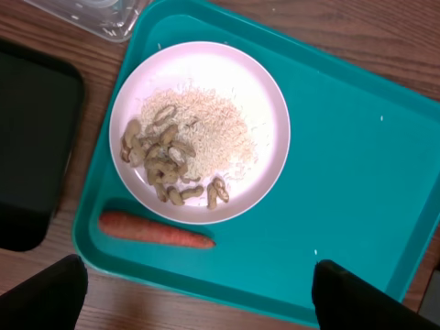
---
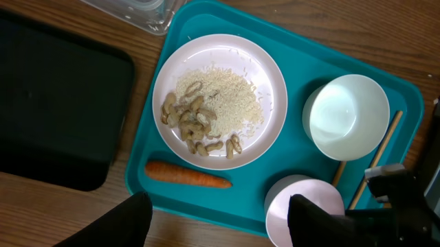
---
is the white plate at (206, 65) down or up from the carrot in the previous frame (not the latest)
up
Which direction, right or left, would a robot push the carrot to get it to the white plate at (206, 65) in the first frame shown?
right
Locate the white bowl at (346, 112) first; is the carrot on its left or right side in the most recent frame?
left
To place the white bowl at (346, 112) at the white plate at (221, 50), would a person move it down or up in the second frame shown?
up
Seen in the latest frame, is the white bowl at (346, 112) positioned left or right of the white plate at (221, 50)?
right
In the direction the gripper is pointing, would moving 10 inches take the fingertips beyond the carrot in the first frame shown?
yep
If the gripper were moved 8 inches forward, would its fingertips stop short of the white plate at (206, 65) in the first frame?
yep
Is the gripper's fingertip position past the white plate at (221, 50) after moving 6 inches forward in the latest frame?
nope
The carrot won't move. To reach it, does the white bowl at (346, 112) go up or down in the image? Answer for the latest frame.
down
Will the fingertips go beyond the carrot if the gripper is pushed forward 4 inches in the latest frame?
nope
